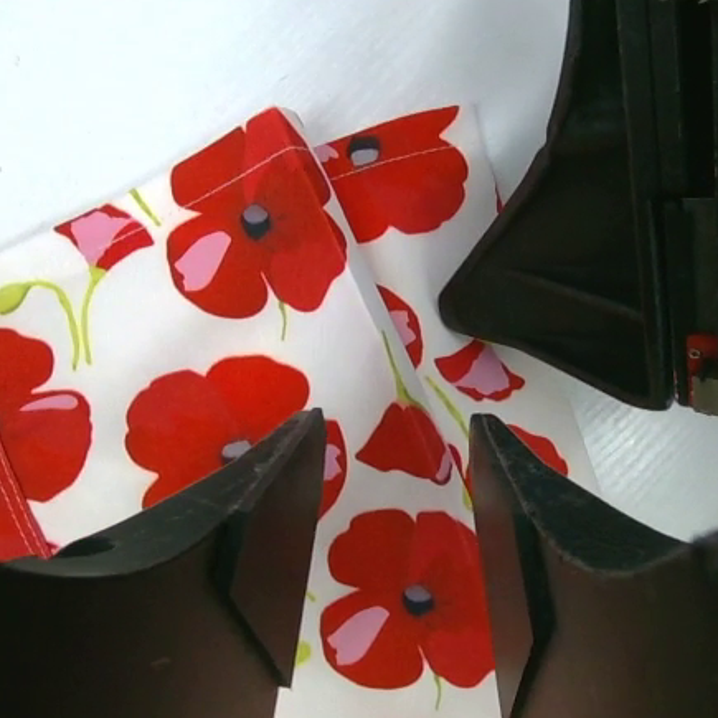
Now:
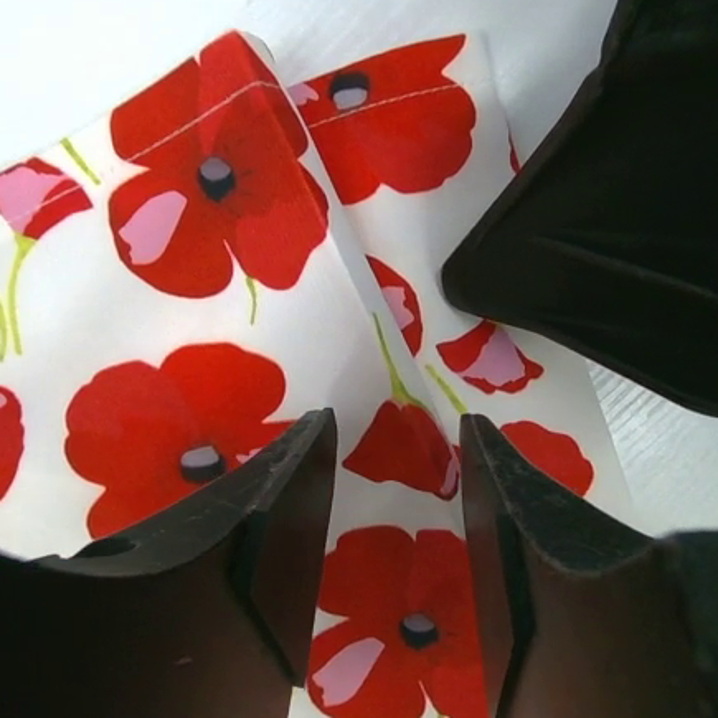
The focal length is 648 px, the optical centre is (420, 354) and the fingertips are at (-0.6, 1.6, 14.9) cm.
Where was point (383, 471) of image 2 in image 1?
[389, 461]
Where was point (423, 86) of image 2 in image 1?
[424, 147]
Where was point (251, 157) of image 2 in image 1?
[285, 205]
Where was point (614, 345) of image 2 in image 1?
[573, 356]
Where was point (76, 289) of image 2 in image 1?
[138, 311]
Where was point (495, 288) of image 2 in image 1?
[482, 311]
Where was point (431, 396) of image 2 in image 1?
[428, 400]
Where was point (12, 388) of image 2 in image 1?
[83, 392]
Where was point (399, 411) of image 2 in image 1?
[403, 411]
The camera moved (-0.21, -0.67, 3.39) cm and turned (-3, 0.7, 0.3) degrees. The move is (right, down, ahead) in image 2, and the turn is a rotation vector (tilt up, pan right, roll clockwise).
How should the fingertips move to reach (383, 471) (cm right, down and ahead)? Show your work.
Same point in image 1: (389, 461)
Lens distortion: small
With the camera's turn undone = (389, 461) rotated by (3, -0.7, -0.3) degrees = (382, 427)
Parallax in y = 427 - 471 = -44 px
Pixels from centre = 427 - 354 = 73 px
Depth = (focal length · move down - pixels from centre · move ahead) / parallax = (648 · (-0.67) - 73 · 3.39) / (-44) = (-434.16 - 247.47) / (-44) = -681.63 / (-44) = 15.5 cm
Right of the camera = (x - centre x) · depth / focal length = (383 - 420) · 15.5 / 648 = -0.9 cm
Down from the camera = (y - centre y) · depth / focal length = (471 - 354) · 15.5 / 648 = 2.8 cm
From the fingertips = (right, down, depth) - fingertips = (-0.9, 2.8, 15.5) - (-0.6, 1.6, 14.9) = (-0.3, 1.2, 0.6) cm
Between the fingers? maybe
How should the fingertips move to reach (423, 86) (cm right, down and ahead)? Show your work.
Same point in image 1: (424, 147)
Lens distortion: small
With the camera's turn undone = (424, 147) rotated by (3, -0.7, -0.3) degrees = (415, 109)
Parallax in y = 109 - 86 = 23 px
Pixels from centre = 109 - 354 = -245 px
Depth = (focal length · move down - pixels from centre · move ahead) / parallax = (648 · (-0.67) - (-245) · 3.39) / 23 = (-434.16 - (-830.55)) / 23 = 396.39 / 23 = 17.2 cm
Right of the camera = (x - centre x) · depth / focal length = (423 - 420) · 17.2 / 648 = 0.1 cm
Down from the camera = (y - centre y) · depth / focal length = (86 - 354) · 17.2 / 648 = -7.1 cm
From the fingertips = (right, down, depth) - fingertips = (0.1, -7.1, 17.2) - (-0.6, 1.6, 14.9) = (0.7, -8.7, 2.3) cm
Between the fingers? no
